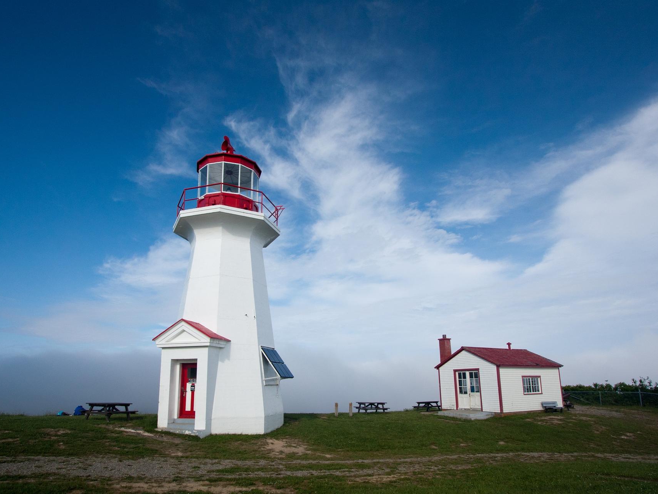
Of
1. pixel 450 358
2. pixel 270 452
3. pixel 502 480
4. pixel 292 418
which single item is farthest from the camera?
pixel 450 358

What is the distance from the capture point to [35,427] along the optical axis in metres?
13.6

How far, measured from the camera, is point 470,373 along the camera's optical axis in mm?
25771

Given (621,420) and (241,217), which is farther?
(621,420)

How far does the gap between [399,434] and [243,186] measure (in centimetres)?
1274

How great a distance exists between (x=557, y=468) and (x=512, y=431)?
276 inches

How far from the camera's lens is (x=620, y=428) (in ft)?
71.7

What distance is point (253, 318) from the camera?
18127 mm

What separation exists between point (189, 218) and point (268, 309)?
5.43 m

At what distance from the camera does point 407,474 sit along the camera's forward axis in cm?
1158

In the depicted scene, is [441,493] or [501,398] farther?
[501,398]

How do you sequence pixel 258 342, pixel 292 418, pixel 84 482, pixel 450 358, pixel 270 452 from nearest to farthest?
1. pixel 84 482
2. pixel 270 452
3. pixel 258 342
4. pixel 292 418
5. pixel 450 358

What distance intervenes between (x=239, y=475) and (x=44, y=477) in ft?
13.7

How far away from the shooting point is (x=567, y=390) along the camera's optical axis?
35.8 meters

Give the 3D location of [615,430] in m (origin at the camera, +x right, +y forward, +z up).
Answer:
(14.34, 21.39, -9.17)

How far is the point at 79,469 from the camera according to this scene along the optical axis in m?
10.1

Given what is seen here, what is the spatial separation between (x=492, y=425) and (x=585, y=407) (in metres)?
14.5

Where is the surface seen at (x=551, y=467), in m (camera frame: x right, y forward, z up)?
(6.74, 12.94, -6.68)

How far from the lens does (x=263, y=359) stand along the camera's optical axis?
1797 centimetres

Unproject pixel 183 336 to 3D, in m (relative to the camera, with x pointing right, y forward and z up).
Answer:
(-5.66, 16.57, -3.47)

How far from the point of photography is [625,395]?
3254 centimetres

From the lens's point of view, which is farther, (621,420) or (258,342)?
(621,420)

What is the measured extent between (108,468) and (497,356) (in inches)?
859
